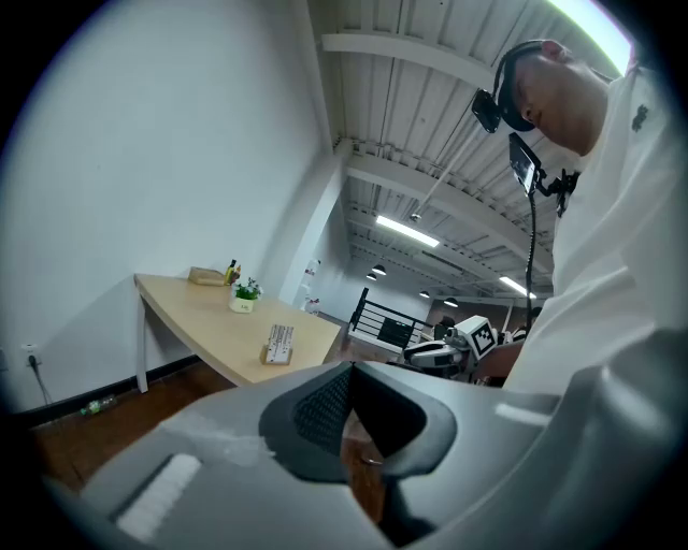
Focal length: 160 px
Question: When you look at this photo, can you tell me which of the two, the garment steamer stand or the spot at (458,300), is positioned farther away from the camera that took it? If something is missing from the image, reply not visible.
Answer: not visible

